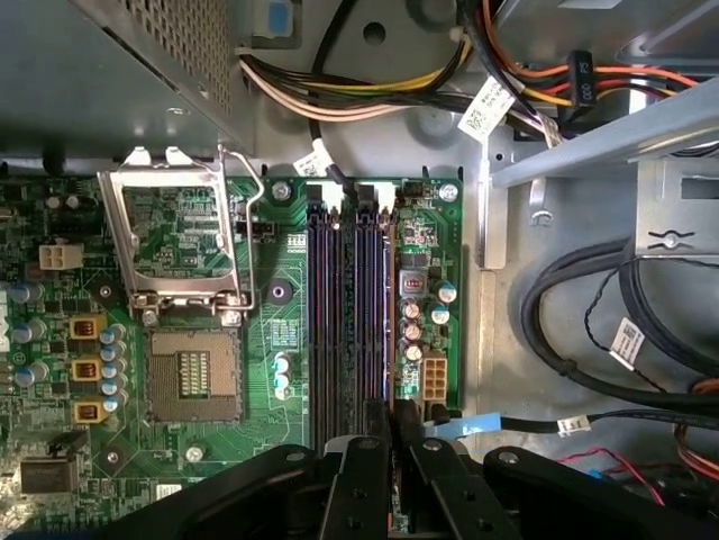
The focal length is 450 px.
<question>If the wrist camera were aimed at the ram, which way should it pan to aim at the open processor socket, left or right?</question>
<answer>left</answer>
<question>From the camera's angle, does the ram head right if it's pushed away from the open processor socket?</question>
<answer>yes</answer>
